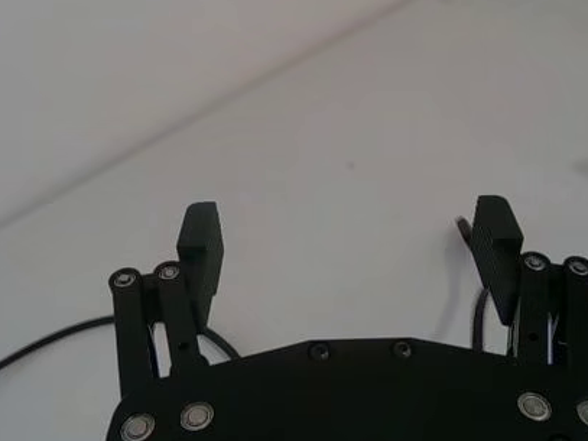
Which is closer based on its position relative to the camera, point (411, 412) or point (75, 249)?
point (411, 412)

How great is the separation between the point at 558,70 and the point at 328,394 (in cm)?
41.4

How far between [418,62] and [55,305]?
1.154ft

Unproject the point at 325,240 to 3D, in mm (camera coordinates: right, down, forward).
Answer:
(21, 13, 364)

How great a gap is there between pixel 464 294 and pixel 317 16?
36.2cm

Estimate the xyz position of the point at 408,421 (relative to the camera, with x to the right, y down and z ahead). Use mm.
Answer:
(20, 34, 99)

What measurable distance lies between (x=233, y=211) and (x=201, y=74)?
6.90 inches

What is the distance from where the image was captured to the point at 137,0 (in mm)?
461

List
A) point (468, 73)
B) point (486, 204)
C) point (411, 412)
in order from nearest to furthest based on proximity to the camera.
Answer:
point (411, 412) → point (486, 204) → point (468, 73)

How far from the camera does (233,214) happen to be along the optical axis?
40.9 centimetres

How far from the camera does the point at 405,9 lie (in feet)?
1.946

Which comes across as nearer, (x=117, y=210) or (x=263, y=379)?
(x=263, y=379)

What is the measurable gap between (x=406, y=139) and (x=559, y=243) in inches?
5.80

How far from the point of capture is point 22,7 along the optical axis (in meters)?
0.419

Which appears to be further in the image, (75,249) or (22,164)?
(22,164)

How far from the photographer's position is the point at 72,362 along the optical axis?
0.347 meters

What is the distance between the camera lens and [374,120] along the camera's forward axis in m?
0.449

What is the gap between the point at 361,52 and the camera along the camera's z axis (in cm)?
54.4

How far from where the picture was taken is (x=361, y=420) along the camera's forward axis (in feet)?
0.327

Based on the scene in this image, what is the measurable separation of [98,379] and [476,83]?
1.139 feet

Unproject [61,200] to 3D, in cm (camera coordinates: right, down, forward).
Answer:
(-19.4, -1.7, 48.9)

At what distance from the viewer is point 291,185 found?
1.363 ft

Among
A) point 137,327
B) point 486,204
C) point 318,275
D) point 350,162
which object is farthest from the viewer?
point 350,162
